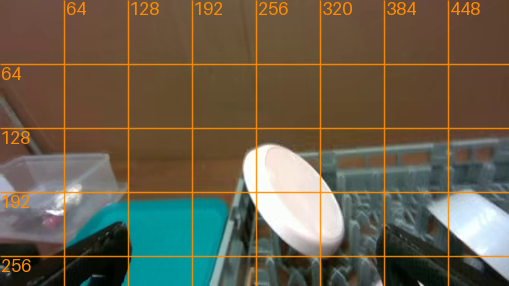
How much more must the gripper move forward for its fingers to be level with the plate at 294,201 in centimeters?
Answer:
20.1 cm
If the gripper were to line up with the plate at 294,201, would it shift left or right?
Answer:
right
